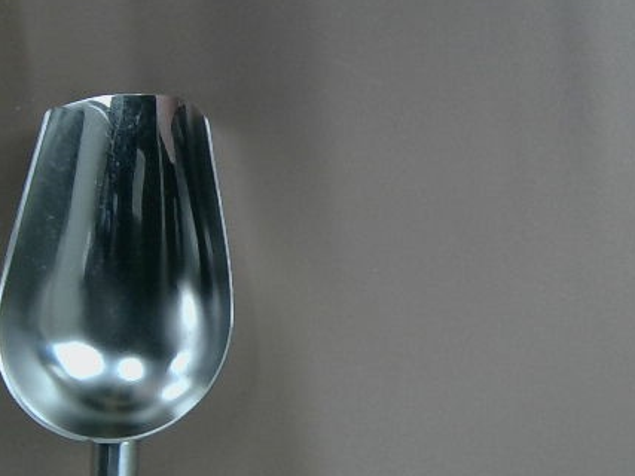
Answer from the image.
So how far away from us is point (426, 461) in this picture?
0.316 m
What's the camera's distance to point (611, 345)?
0.302 m
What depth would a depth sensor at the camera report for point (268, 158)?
0.317 m
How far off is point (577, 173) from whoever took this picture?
0.300 m
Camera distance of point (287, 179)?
0.317 m
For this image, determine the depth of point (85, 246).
0.299 m
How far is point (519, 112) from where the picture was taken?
0.302 m
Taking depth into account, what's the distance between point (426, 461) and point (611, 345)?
0.102 m
